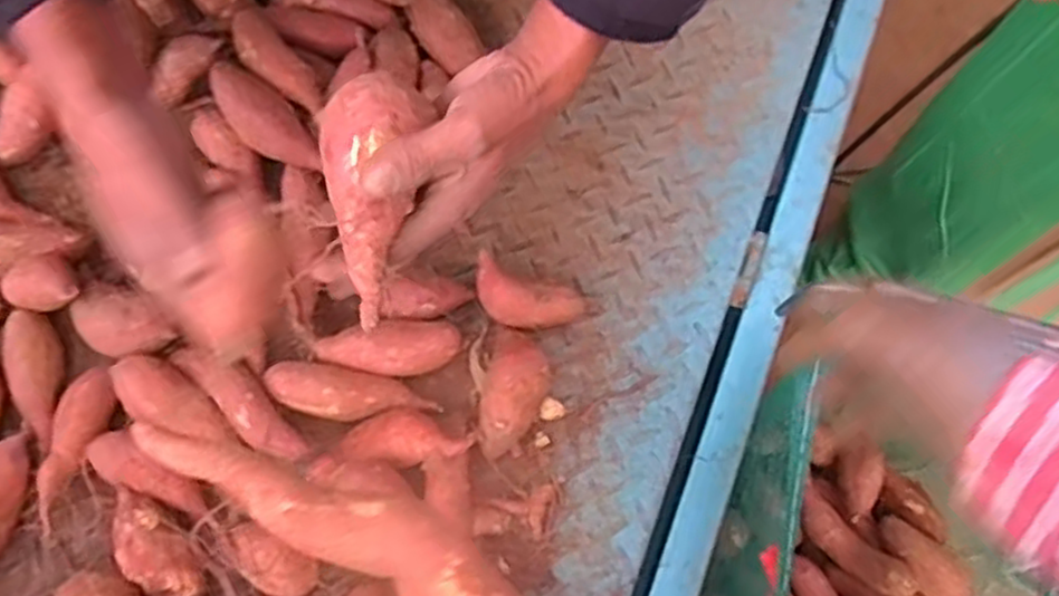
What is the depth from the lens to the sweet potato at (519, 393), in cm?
66.3
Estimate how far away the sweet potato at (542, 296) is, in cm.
69.0
